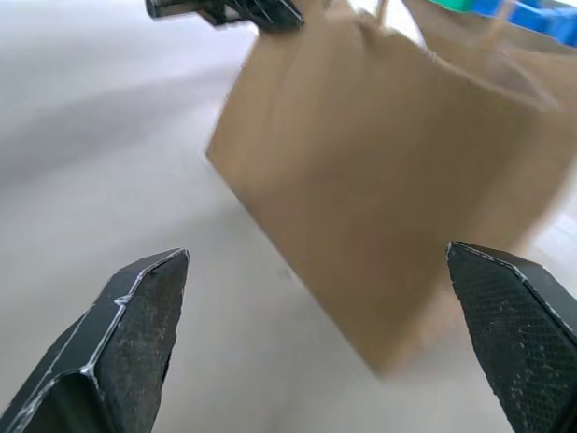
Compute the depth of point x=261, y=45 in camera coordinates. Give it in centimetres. 22.8 centimetres
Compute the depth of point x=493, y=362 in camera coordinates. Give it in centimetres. 8.0 centimetres
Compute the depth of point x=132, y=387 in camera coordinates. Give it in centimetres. 6.5 centimetres
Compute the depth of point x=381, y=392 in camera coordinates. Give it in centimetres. 16.1 centimetres
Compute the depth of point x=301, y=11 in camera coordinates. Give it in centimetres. 20.5 centimetres
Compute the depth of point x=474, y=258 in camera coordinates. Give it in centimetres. 8.9 centimetres
